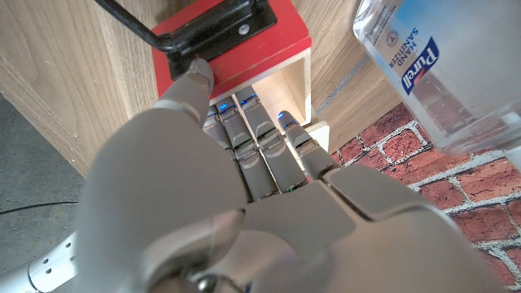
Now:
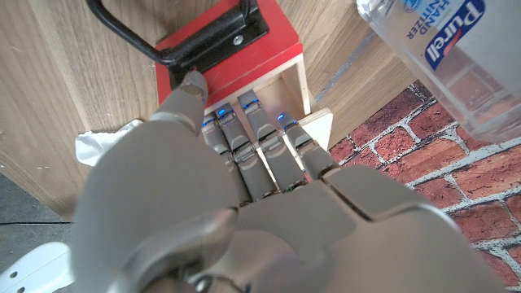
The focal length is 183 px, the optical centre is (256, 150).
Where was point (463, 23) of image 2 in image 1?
[425, 62]
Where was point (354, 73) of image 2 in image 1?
[358, 82]
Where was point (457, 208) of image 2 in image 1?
[460, 210]
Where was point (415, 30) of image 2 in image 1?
[394, 61]
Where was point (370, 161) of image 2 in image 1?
[378, 161]
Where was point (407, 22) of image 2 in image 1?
[389, 54]
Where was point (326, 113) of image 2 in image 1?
[323, 125]
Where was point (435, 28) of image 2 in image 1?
[408, 63]
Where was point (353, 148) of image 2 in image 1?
[362, 148]
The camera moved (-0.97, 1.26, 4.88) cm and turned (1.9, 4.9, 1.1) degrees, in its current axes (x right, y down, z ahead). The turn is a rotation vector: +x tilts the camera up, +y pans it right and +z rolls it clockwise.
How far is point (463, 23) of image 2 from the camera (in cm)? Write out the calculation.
Same point in image 1: (425, 62)
Lens distortion: small, but non-square pixels can throw off triangulation
Depth by eye ≈ 12.7 cm
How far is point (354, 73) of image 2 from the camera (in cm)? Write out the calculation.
Same point in image 1: (358, 82)
Lens distortion: small, but non-square pixels can throw off triangulation
Depth by eye ≈ 32.9 cm
